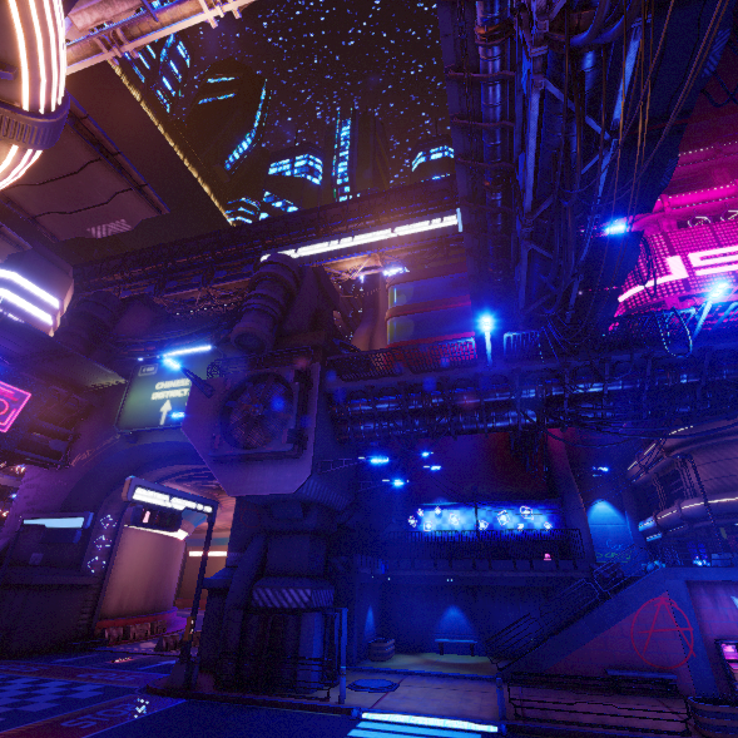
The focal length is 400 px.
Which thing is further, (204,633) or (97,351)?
(97,351)

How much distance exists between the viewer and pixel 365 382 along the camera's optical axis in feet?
61.7

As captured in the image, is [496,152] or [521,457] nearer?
[496,152]

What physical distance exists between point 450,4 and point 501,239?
866 centimetres

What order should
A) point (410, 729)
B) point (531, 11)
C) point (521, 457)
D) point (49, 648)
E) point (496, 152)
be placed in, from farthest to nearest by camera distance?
point (521, 457), point (49, 648), point (496, 152), point (410, 729), point (531, 11)

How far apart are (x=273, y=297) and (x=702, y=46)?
24.1m

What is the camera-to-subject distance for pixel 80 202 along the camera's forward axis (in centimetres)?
1077

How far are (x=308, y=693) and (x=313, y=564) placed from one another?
4.88 m

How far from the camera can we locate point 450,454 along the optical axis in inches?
1433

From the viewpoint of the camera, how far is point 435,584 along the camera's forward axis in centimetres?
2559

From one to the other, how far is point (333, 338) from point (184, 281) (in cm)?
3564

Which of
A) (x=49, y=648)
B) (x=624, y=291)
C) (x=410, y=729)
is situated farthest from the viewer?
(x=624, y=291)

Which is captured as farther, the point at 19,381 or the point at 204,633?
the point at 19,381

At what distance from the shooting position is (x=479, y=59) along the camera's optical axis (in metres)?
12.8

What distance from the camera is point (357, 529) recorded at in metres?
23.3

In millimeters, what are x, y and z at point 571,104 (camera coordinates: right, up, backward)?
(4723, 6136, -9439)

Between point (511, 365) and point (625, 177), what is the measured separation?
9.09 metres

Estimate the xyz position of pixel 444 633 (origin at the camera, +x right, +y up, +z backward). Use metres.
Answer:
(4.64, -16.30, -24.21)

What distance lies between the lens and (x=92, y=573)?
2776cm

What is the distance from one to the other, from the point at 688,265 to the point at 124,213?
34.5 meters

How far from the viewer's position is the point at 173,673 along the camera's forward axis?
627 inches

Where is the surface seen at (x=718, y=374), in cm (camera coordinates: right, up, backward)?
(1380, -21, -1566)

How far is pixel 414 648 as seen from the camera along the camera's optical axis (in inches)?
957
